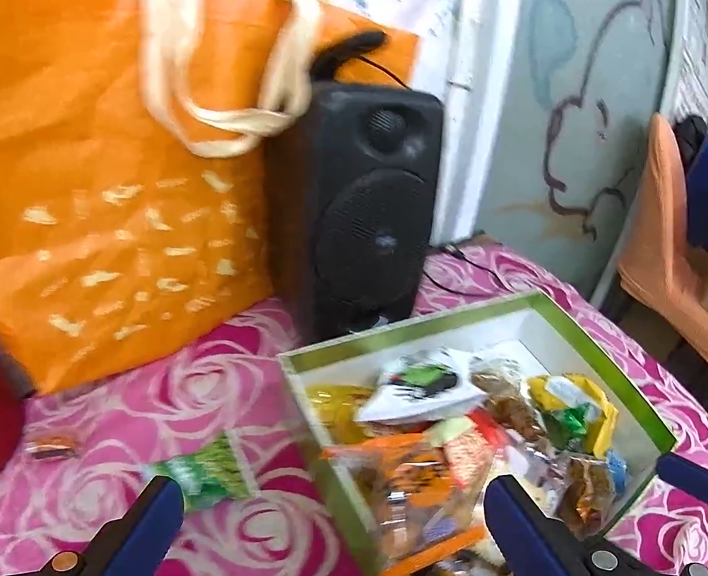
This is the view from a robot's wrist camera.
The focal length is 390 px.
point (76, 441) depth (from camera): 23.5 cm
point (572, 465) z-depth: 22.6 cm
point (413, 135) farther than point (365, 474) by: 9.3 cm
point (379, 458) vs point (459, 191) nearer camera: Point (379, 458)
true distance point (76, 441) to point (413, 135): 35.7 cm
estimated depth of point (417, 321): 29.7 cm
